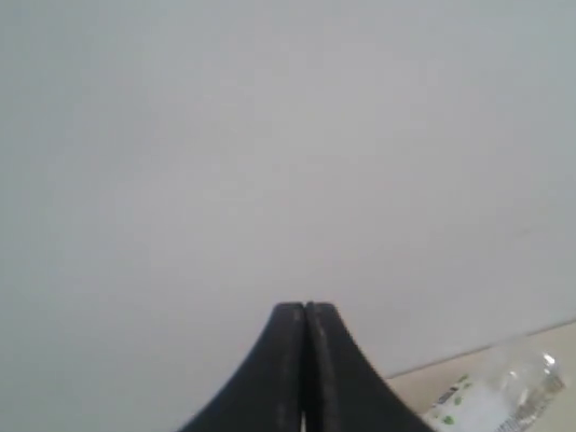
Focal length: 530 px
Q1. Say which is more distant from the camera: the spot at (x=519, y=194) or the spot at (x=7, y=45).
1) the spot at (x=519, y=194)
2) the spot at (x=7, y=45)
A1. 1)

Q2. Say which is more distant from the camera: the spot at (x=164, y=378) or the spot at (x=491, y=230).
1) the spot at (x=491, y=230)
2) the spot at (x=164, y=378)
A2. 2)

Q3. Say which is more distant from the camera: the spot at (x=124, y=234) or the spot at (x=448, y=326).
1) the spot at (x=448, y=326)
2) the spot at (x=124, y=234)
A3. 1)

Q4. The spot at (x=499, y=258) — depth?
1) 8.6 in
2) 17.2 in
3) 34.4 in
A4. 2)

